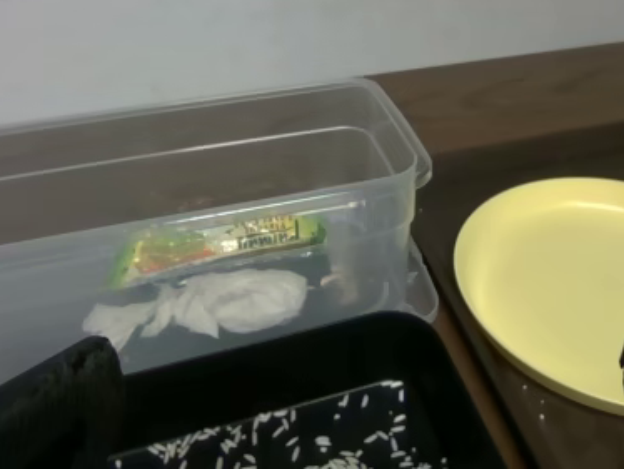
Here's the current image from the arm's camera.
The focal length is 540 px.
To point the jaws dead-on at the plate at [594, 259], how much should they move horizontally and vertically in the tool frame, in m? right by 0.144 metres and down by 0.130 metres
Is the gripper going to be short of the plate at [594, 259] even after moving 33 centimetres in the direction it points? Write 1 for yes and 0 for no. 0
